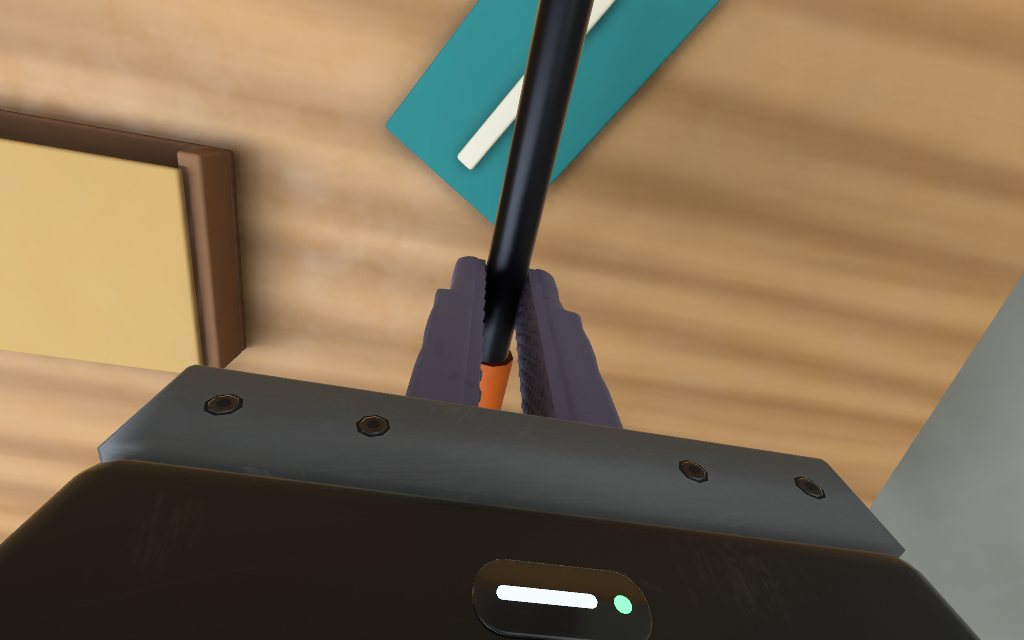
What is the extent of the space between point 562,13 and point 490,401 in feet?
0.449

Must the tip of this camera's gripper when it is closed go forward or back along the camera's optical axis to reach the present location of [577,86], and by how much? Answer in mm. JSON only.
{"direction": "forward", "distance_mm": 60}

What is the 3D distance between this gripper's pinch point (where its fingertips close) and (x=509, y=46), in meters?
0.140

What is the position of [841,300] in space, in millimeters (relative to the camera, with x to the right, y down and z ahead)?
(224, -13, 312)

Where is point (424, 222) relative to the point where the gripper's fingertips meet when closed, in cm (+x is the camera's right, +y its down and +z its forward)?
(-4.9, -4.8, 9.8)

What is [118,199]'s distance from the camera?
0.234m

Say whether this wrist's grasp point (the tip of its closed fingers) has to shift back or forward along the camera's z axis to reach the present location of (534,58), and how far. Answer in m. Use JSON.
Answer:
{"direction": "back", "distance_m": 0.046}

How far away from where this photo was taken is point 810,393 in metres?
0.343

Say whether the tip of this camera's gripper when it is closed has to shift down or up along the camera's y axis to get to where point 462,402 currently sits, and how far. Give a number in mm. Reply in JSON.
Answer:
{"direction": "down", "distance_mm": 29}

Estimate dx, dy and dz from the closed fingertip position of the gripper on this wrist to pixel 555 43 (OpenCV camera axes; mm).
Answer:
(17, -70, -50)

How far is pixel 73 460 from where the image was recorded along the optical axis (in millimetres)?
349

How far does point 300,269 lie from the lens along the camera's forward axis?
0.293 m

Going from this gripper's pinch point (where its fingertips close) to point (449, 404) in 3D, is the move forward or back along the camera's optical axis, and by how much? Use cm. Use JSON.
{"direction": "back", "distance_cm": 11.0}

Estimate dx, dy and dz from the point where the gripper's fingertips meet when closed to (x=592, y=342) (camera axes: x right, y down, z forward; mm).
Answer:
(61, 28, 135)

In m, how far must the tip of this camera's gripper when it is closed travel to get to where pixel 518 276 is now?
0.019

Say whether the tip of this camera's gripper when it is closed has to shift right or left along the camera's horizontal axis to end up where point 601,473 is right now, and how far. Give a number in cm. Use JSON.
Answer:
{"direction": "right", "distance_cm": 1.8}

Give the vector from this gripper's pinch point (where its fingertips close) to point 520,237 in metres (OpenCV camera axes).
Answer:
(0.008, -0.017, -0.025)

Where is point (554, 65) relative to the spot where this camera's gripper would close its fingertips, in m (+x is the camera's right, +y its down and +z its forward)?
(0.017, -0.065, -0.048)
